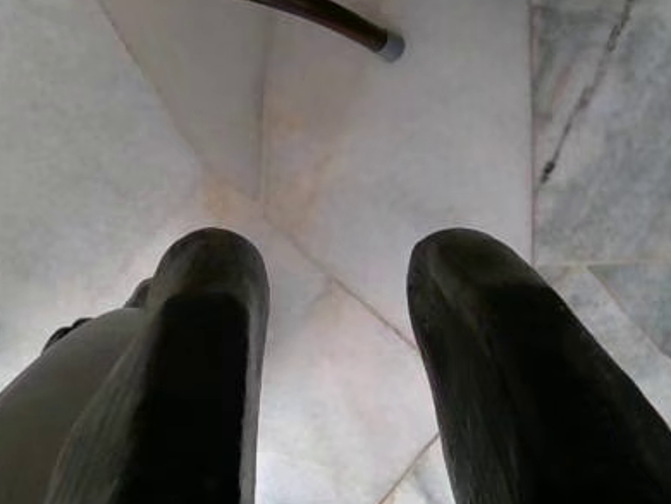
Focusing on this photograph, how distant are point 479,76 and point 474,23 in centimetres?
4.9

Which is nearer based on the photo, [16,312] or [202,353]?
[202,353]

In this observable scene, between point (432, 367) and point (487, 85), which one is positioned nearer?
point (432, 367)

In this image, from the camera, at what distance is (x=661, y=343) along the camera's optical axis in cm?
65.7

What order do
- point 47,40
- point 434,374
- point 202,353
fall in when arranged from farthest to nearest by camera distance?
point 47,40, point 434,374, point 202,353

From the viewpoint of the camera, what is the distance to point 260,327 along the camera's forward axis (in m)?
0.080

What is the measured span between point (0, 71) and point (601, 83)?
1.762ft

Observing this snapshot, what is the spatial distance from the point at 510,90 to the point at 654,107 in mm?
134

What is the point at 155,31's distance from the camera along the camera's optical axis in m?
0.599

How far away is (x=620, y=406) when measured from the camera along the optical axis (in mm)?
65

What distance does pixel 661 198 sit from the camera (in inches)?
25.56

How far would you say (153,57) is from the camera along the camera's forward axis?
60.0 cm

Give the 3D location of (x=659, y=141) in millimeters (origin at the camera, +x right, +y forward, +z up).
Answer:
(295, 647, 101)

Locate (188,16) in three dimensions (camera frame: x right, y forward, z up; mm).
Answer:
(-130, 601, 208)

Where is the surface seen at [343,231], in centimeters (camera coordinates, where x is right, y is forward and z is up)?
(0.6, 62.5, 1.9)

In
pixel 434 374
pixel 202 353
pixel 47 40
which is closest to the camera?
pixel 202 353

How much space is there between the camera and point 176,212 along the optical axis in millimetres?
611

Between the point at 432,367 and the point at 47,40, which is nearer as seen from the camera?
the point at 432,367

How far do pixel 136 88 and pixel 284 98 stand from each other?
13.0cm

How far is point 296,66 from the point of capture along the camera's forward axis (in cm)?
61.6

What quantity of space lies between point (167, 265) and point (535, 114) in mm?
595

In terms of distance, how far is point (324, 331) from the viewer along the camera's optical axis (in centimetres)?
62.9

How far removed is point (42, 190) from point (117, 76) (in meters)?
0.120
